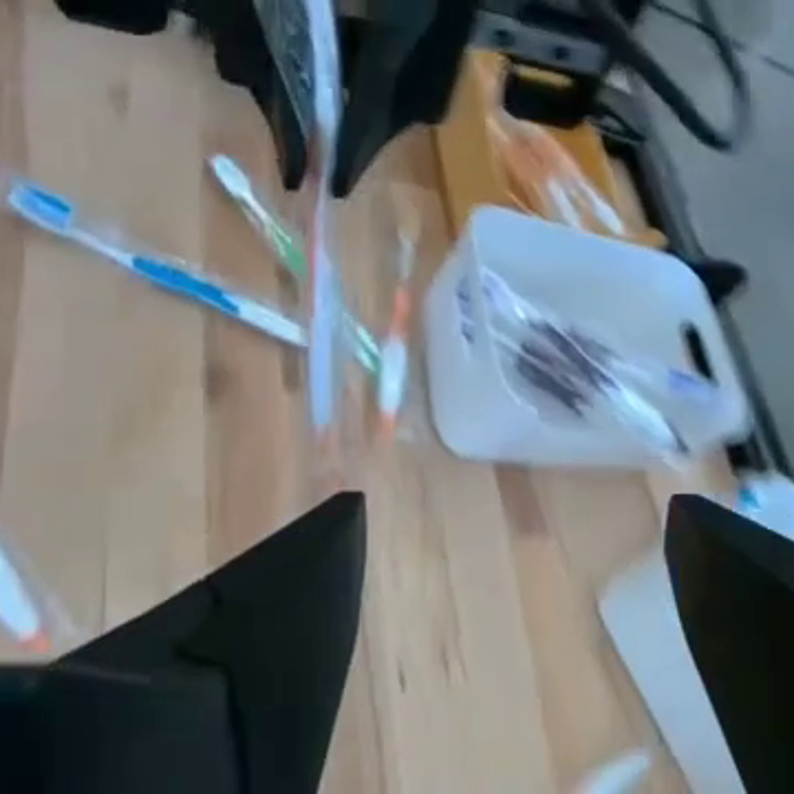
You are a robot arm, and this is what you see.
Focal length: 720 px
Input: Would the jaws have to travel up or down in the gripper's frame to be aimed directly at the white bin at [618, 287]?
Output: For pointing at the white bin at [618, 287], the required vertical shift in the gripper's frame is down.
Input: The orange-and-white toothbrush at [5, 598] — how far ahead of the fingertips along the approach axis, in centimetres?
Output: Still 14.5 cm.
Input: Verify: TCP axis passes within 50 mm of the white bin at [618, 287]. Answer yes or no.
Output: no
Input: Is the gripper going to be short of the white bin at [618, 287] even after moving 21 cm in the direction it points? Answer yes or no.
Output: yes
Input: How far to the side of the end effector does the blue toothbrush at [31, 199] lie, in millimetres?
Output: Something like 222 mm left.
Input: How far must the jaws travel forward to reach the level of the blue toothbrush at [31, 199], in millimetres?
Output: 277 mm more.
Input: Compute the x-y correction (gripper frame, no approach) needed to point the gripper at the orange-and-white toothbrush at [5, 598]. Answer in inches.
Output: The gripper should go 7.5 in left and 4.7 in down.
